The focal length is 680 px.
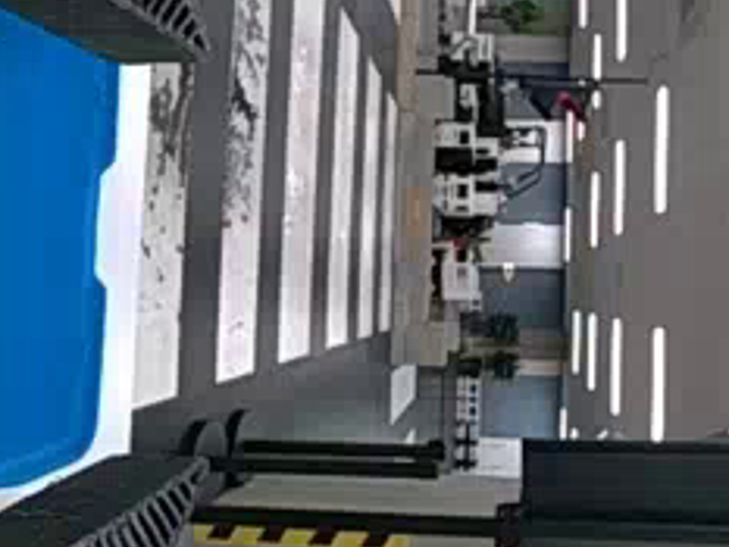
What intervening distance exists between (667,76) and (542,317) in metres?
7.476

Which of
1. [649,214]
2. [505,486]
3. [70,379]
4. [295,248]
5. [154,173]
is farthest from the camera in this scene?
[649,214]

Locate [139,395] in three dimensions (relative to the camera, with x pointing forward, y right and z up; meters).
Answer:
(2.191, -0.677, -0.373)

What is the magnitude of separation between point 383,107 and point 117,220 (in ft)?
17.884

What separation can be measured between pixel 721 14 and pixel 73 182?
5418 mm

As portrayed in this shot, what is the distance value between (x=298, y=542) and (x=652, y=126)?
19.349ft

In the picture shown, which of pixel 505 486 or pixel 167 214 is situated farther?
pixel 505 486

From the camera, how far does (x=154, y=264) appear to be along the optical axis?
2.253 m

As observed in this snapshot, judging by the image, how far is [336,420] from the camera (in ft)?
15.429

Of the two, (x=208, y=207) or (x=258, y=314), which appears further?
(x=258, y=314)

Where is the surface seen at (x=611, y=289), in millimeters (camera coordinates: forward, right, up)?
(8559, 3251, -208)

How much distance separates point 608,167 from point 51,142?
9317 mm

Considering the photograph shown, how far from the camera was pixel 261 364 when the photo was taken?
3.231 meters

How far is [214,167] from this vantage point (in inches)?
104.07

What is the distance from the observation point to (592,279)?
10008 mm

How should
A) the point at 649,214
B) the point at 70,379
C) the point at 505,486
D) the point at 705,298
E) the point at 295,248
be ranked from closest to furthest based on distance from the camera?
1. the point at 70,379
2. the point at 505,486
3. the point at 295,248
4. the point at 705,298
5. the point at 649,214

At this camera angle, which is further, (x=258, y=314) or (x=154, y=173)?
(x=258, y=314)

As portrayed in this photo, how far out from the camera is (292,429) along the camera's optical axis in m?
3.725

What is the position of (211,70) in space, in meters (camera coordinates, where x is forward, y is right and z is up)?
(2.587, -0.556, 0.756)

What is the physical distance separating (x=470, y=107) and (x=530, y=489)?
8.309m

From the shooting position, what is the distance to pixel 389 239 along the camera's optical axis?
652.8 centimetres

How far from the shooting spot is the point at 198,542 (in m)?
2.553

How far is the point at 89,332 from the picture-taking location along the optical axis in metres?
0.490
